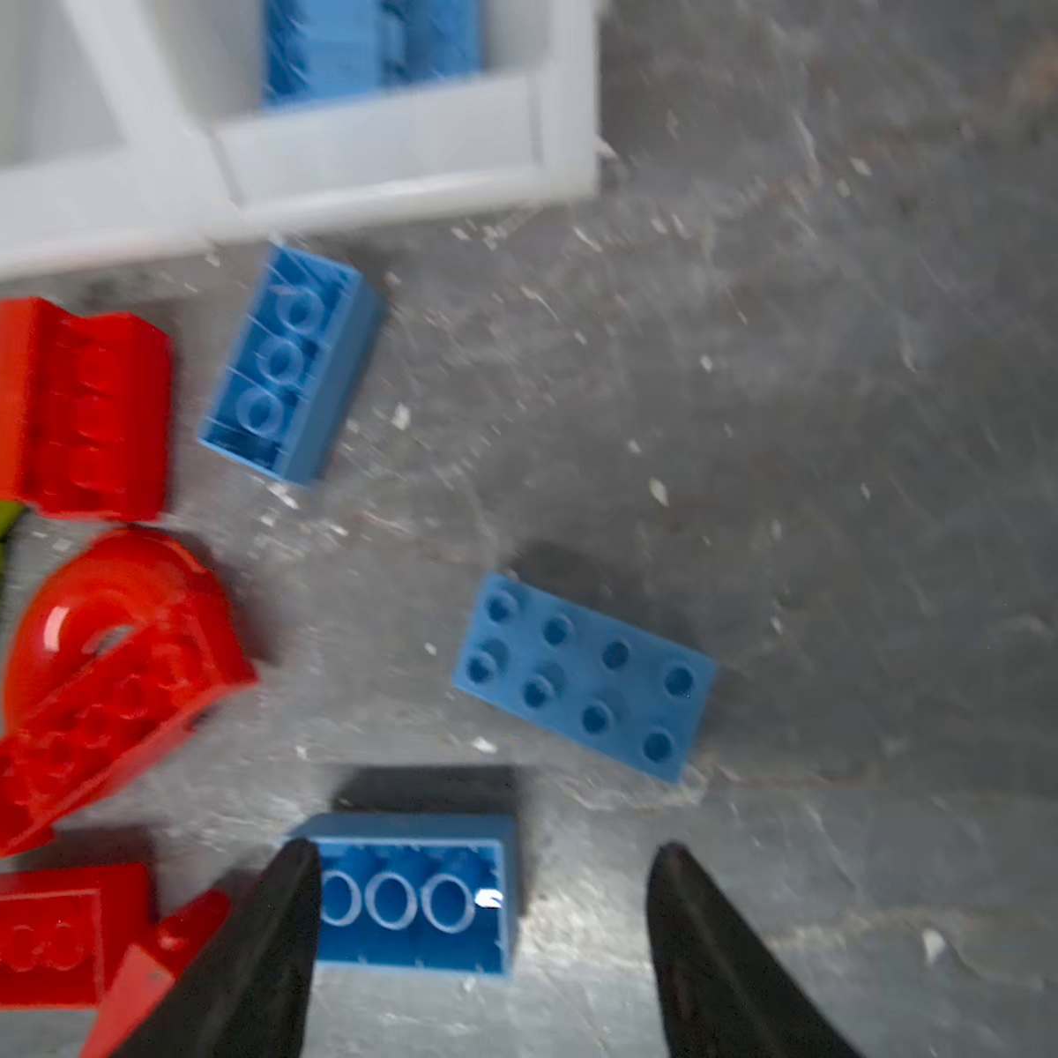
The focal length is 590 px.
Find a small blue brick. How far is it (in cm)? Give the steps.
Position in the image: (607, 685)
Opposite edges: (468, 632), (699, 723)
Size in the image = sqrt((699 - 468)^2 + (723 - 632)^2) = 248 px
Real size ≈ 6.3 cm
Depth = focal length * real size / size in the image = 590 * 6.3 / 248 = 15.0 cm
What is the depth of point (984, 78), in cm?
16.5
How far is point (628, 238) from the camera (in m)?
0.18
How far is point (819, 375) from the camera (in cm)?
16.7
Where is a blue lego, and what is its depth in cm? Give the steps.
Position in the image: (271, 424)
Opposite edges: (255, 468), (337, 264)
Size in the image = sqrt((337 - 255)^2 + (468 - 264)^2) = 220 px
Real size ≈ 6.5 cm
Depth = focal length * real size / size in the image = 590 * 6.5 / 220 = 17.4 cm
